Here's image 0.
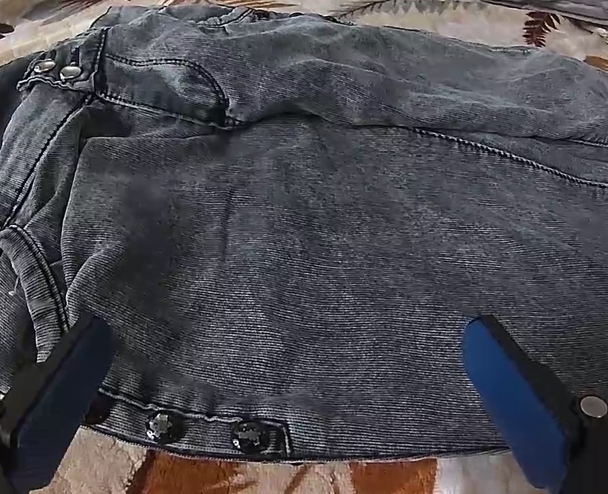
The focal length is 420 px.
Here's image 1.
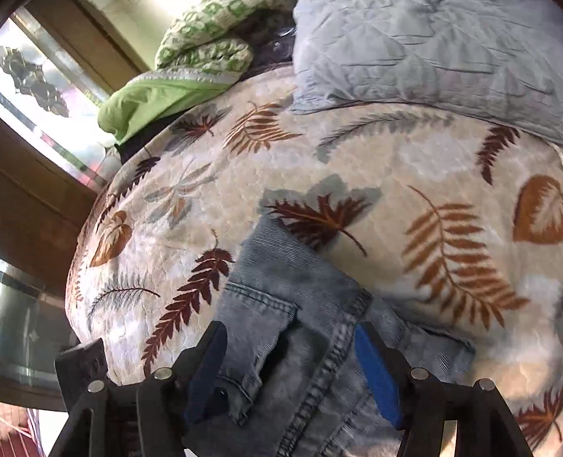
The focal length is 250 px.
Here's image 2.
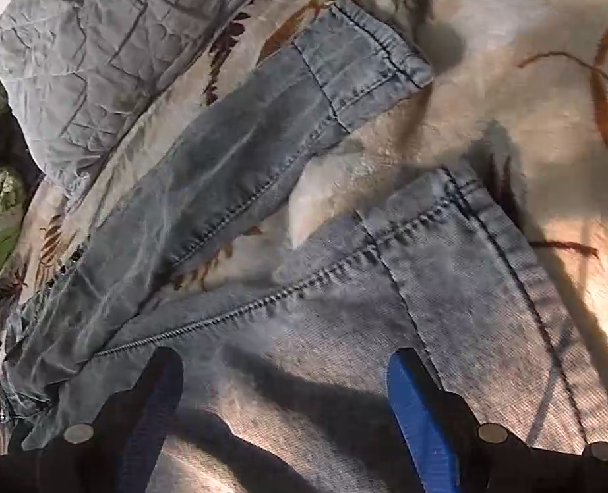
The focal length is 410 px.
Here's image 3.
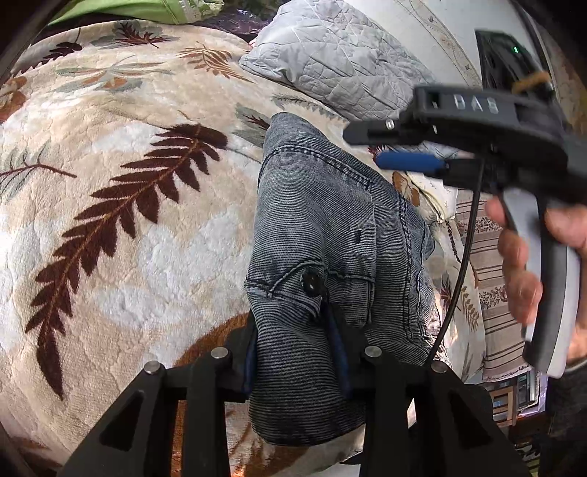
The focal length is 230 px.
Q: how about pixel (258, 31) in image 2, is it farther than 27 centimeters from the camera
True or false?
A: true
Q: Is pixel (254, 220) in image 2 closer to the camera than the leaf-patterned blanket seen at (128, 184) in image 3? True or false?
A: false
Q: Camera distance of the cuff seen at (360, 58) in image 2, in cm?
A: about 24.1 centimeters
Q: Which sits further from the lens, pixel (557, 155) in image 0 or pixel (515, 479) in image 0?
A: pixel (557, 155) in image 0
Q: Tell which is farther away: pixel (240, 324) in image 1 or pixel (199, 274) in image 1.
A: pixel (199, 274) in image 1
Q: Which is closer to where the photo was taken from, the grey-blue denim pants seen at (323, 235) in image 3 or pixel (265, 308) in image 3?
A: pixel (265, 308) in image 3
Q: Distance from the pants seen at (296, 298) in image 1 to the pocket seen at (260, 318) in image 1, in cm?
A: about 3.6 centimeters
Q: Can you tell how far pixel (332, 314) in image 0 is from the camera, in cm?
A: about 17.8 centimeters
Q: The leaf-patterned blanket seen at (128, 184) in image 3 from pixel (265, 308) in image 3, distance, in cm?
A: about 11.5 centimeters
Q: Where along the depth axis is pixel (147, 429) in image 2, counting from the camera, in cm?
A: about 8.4 centimeters
